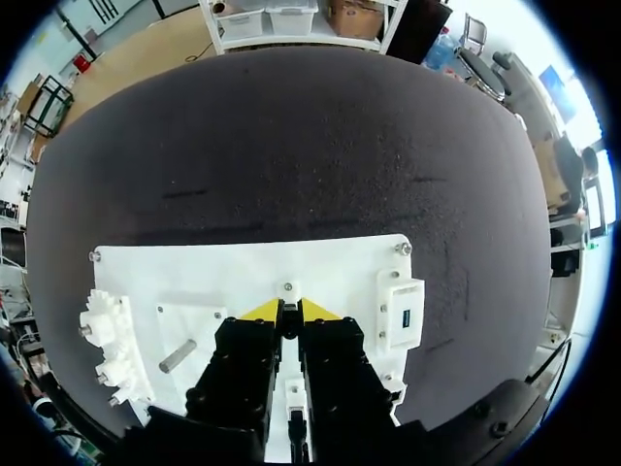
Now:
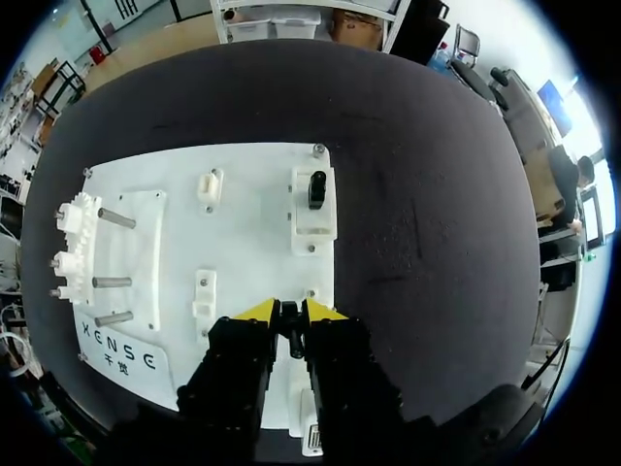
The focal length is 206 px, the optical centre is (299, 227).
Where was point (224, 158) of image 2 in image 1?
[296, 264]
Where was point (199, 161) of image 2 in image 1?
[261, 268]
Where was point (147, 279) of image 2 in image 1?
hidden
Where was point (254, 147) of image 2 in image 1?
[332, 245]
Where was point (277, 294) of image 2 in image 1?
hidden
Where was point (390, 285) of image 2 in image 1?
[445, 350]
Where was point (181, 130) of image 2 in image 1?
[214, 207]
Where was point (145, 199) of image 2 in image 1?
[197, 318]
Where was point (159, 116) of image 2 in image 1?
[171, 178]
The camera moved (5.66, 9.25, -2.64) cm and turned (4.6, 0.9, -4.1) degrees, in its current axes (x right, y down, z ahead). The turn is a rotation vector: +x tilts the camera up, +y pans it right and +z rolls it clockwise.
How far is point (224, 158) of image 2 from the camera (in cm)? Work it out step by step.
In image 1: (296, 264)
Lens distortion: too large to triangulate
Estimated depth ≈ 15.8 cm
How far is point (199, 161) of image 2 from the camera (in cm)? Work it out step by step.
In image 1: (261, 268)
Lens distortion: too large to triangulate
Estimated depth ≈ 15.7 cm
